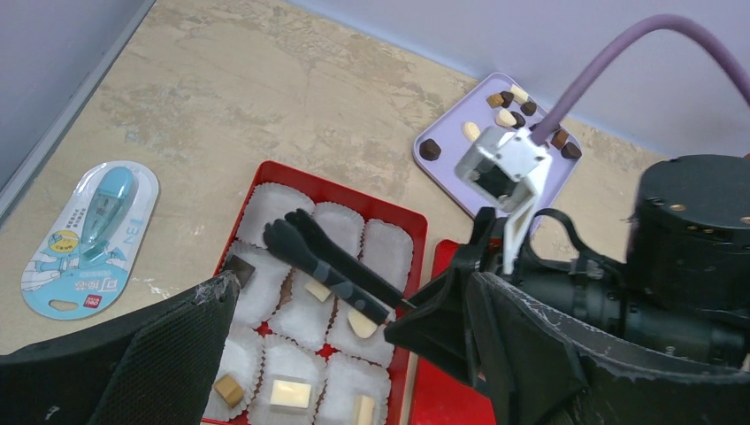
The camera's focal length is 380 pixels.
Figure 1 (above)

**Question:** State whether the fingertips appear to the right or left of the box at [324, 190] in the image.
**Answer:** right

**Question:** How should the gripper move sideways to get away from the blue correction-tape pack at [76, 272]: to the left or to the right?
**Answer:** right

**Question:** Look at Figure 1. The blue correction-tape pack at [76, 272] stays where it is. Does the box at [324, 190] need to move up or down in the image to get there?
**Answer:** down

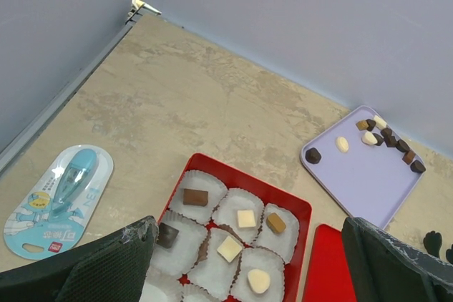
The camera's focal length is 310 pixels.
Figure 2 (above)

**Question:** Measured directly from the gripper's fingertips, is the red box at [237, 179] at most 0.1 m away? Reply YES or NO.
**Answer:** NO

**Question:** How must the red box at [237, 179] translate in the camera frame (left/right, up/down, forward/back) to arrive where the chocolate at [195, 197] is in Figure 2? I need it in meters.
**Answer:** 0.059 left / 0.025 down / 0.027 back

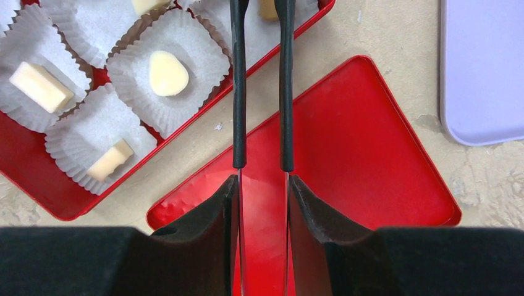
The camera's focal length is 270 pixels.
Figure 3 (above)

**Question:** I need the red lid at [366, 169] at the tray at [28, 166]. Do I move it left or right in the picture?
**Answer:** left

